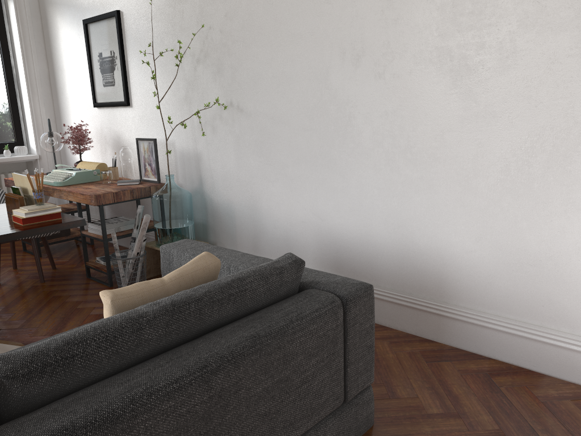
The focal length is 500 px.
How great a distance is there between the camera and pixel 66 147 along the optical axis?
5.63m

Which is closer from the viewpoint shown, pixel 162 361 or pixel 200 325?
pixel 162 361

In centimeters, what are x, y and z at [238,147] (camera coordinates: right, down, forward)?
(-38, -61, 373)

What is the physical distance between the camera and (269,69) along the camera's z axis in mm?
3375

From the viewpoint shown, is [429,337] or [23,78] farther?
[23,78]

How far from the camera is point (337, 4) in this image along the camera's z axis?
9.59 feet

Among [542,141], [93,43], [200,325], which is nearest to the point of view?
[200,325]

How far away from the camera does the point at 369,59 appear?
2852 mm

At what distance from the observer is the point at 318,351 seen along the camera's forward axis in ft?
5.89

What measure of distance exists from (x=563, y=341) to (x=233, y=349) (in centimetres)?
176

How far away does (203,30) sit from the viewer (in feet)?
12.2

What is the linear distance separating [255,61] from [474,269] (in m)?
1.98

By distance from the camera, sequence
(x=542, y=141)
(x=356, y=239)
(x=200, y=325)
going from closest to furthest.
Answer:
1. (x=200, y=325)
2. (x=542, y=141)
3. (x=356, y=239)

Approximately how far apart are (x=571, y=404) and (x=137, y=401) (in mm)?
1954

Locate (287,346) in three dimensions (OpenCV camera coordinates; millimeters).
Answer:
(-8, 388, 1662)

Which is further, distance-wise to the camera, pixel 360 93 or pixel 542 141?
pixel 360 93

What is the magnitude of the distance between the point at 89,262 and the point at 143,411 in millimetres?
3164

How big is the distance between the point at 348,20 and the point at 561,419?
2300mm

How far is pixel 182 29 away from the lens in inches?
153

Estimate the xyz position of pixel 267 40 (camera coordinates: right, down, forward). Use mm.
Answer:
(-152, -1248, 3333)

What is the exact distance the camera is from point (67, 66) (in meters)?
5.23

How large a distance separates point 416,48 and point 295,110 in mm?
919

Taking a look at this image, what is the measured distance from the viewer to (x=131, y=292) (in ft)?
5.29
